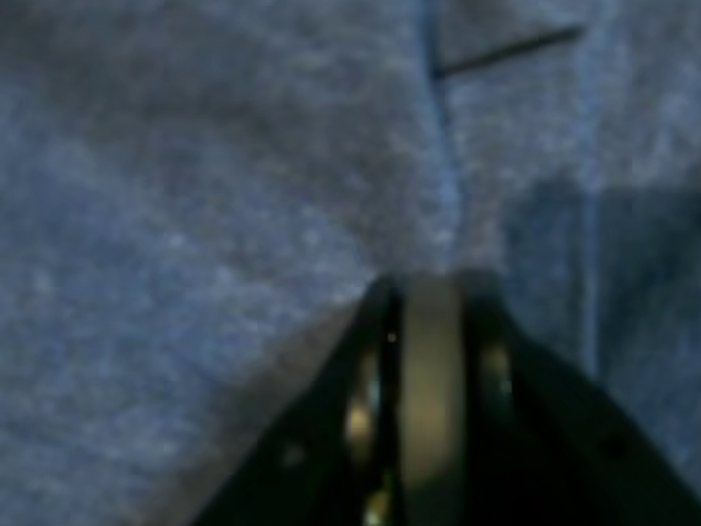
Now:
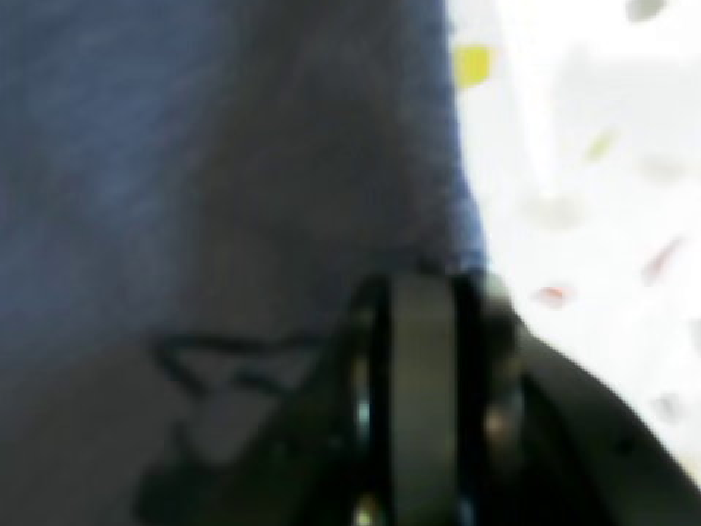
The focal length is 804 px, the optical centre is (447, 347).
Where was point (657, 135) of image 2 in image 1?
out of view
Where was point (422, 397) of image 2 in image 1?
moved
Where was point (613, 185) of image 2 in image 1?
out of view
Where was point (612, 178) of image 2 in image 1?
out of view
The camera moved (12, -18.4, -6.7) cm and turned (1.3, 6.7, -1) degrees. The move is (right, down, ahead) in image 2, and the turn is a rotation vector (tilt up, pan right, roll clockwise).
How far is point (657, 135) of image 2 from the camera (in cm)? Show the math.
Same point in image 1: out of view, so can't triangulate
Depth by eye ≈ 18.6 cm
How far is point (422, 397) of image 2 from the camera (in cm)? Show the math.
Same point in image 1: it moved, so can't triangulate
Depth by eye ≈ 9.3 cm
